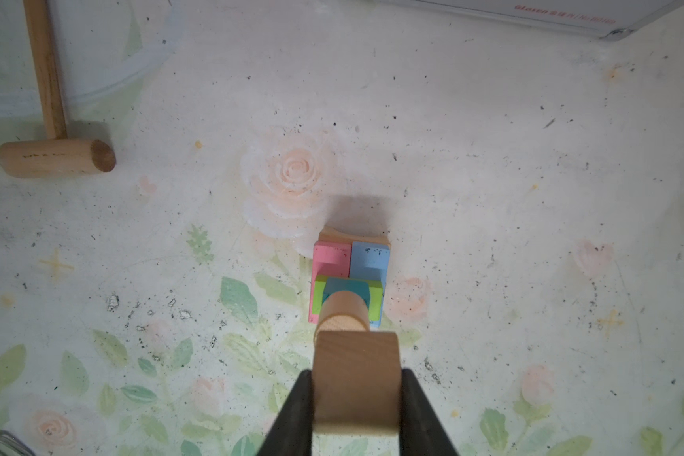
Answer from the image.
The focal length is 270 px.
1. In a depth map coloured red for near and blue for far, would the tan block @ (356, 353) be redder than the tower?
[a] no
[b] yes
b
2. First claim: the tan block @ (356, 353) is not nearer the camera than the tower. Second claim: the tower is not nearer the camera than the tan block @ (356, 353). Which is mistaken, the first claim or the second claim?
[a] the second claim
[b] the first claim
b
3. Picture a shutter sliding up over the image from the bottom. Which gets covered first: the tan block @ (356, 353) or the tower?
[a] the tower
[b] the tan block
b
